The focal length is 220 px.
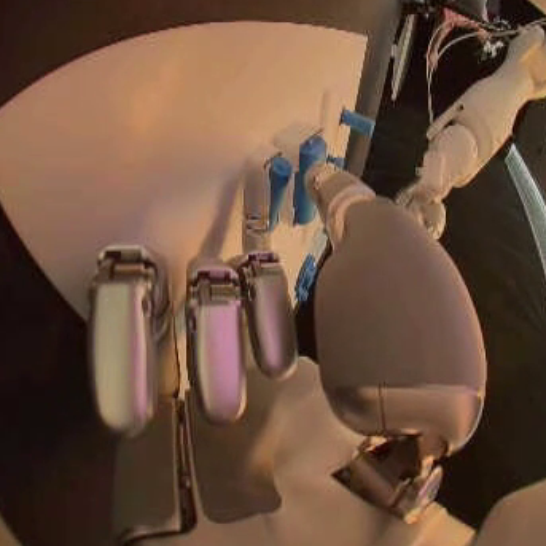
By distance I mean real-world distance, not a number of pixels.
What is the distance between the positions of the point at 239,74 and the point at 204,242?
0.08 m

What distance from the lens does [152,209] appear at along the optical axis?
83 millimetres

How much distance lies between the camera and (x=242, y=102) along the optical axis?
98mm

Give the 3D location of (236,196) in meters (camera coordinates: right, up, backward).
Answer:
(-0.023, 0.038, -0.130)

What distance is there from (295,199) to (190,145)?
10.0 cm

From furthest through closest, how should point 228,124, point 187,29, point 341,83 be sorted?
point 341,83 > point 228,124 > point 187,29

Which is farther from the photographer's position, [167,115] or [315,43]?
[315,43]

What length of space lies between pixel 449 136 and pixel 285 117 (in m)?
0.34

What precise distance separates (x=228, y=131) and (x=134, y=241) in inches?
2.49

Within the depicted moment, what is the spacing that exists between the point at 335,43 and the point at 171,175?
18.4 centimetres

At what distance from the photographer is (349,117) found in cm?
21.5

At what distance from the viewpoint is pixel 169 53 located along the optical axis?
57mm

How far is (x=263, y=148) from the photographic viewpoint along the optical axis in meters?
0.13

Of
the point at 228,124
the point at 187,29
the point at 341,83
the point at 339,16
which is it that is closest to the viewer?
the point at 187,29

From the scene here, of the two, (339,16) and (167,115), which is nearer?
(167,115)

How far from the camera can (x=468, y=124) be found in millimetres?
241

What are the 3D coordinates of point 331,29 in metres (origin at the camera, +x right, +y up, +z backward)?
(0.049, 0.174, -0.135)

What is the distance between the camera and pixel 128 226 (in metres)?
0.08

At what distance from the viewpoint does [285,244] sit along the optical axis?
24.1 cm

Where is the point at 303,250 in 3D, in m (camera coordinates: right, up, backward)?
(0.046, 0.027, -0.324)

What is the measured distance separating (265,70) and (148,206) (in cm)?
8.6

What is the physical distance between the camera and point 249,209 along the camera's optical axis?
14.6cm

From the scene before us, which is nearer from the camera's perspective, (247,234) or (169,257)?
(169,257)
